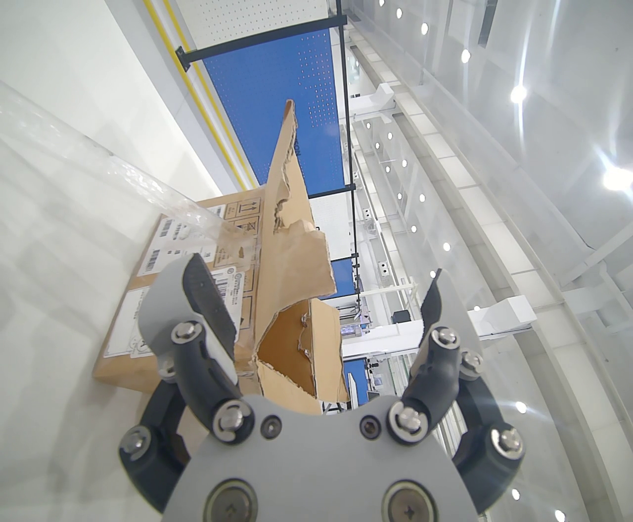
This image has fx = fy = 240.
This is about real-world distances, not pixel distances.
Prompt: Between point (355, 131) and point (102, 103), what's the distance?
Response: Approx. 9.54 meters

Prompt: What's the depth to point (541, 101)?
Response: Approx. 3.96 meters

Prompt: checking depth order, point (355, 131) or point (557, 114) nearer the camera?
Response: Point (557, 114)

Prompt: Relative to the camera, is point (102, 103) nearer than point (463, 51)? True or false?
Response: True

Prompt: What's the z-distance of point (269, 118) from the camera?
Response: Approx. 2.02 meters

